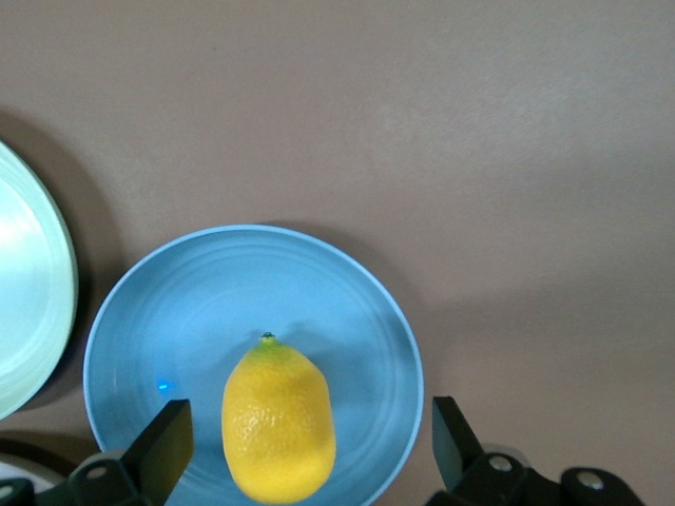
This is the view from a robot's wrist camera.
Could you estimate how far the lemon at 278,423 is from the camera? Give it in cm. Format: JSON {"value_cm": 20.4}
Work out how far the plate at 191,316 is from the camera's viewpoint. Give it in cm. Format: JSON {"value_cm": 25.1}
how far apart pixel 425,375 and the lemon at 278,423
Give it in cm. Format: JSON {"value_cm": 10.4}
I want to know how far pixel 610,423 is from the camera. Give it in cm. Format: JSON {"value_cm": 26.6}
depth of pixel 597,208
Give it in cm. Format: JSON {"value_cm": 24.5}
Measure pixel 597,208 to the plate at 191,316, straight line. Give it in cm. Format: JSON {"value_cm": 25.6}
